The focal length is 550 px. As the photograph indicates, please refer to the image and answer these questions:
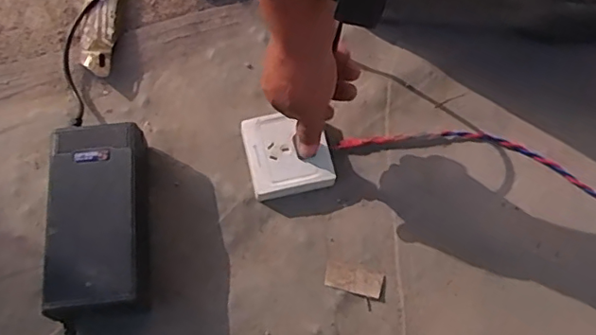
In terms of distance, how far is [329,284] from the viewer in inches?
21.69

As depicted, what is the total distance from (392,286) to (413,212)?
0.082 m

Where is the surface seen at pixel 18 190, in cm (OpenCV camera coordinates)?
(-28.8, 2.4, 57.3)

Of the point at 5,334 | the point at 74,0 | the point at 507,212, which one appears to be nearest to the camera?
the point at 5,334

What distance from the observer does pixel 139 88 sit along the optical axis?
62.1 centimetres

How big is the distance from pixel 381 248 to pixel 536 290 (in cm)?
16.0

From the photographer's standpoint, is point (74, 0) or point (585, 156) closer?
point (585, 156)

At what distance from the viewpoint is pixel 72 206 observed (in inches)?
20.10

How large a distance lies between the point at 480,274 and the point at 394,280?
0.290 ft

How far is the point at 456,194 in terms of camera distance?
59.4cm

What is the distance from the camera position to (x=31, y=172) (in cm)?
58.3

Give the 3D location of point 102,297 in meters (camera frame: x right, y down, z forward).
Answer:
(-0.169, 0.113, 0.482)

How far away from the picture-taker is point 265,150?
578 mm

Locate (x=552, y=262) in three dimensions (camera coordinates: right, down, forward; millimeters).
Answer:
(264, 98, 563)

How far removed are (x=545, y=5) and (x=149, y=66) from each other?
43.9cm

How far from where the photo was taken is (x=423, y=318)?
1.795ft

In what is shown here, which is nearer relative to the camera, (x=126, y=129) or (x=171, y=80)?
(x=126, y=129)

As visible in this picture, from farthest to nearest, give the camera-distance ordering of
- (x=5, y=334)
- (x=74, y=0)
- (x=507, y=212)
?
(x=74, y=0) → (x=507, y=212) → (x=5, y=334)

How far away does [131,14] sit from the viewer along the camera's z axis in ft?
2.160

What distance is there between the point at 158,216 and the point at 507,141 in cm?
39.2

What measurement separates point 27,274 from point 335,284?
301 millimetres

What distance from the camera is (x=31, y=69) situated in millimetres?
635

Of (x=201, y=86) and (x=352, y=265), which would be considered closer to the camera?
(x=352, y=265)
